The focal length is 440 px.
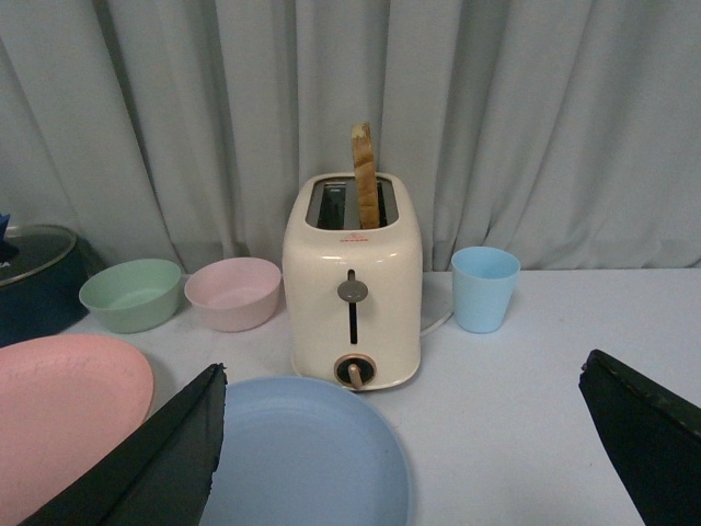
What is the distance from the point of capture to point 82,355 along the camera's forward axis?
1.528 feet

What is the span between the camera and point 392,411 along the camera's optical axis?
16.36 inches

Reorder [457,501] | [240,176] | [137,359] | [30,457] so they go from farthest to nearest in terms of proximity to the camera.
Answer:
1. [240,176]
2. [137,359]
3. [30,457]
4. [457,501]

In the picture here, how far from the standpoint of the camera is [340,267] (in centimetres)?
36.0

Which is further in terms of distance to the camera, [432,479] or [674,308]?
[674,308]

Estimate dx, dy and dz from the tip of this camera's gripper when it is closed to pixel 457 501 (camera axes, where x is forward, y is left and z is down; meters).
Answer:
(0.239, -0.075, 0.160)

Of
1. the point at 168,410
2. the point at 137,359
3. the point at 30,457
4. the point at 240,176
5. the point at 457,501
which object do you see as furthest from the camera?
the point at 240,176

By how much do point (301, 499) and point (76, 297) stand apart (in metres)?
0.39

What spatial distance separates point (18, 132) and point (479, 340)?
597mm

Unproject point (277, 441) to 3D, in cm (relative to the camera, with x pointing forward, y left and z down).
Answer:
(38.5, 6.5, 15.3)

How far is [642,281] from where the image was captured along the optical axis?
597mm

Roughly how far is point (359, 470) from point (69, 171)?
0.48 m

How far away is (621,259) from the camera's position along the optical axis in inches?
24.16

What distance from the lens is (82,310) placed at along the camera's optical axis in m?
0.55

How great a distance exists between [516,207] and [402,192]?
0.17 metres

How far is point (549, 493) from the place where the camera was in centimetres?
34.3

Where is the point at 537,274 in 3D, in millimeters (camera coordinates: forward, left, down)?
(619, -265, 9)

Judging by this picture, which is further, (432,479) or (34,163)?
(34,163)

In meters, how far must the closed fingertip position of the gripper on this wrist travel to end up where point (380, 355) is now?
0.31

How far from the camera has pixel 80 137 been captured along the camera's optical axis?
502 millimetres

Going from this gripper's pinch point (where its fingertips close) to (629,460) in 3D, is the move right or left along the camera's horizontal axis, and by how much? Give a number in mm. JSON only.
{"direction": "right", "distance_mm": 46}

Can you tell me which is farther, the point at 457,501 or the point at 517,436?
the point at 517,436

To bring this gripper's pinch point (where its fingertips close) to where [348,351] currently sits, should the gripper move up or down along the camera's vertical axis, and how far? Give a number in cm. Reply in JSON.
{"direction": "down", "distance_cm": 5.3}

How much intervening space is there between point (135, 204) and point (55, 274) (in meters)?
0.12

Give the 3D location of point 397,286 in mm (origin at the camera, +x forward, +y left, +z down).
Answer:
(372, -39, 16)

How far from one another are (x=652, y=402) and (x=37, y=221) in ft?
2.31

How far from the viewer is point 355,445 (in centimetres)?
37.6
